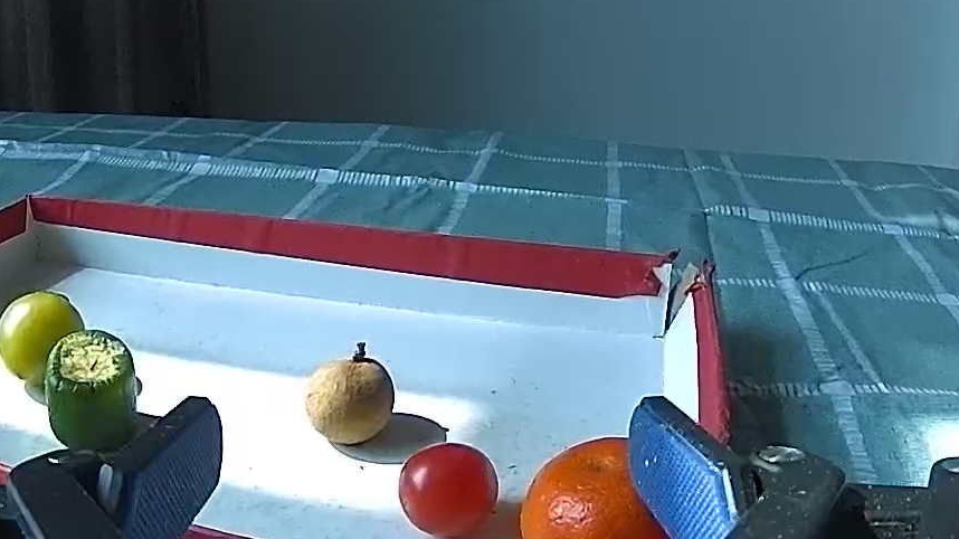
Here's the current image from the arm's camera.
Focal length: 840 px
> If a robot asked for the rightmost of the red tomato @ (445, 488) and the green tomato @ (35, 321) picked the red tomato @ (445, 488), did it make a mistake?
no
> If a robot wrongly reported which side of the red tomato @ (445, 488) the green tomato @ (35, 321) is on, what did it report, right or left?
right
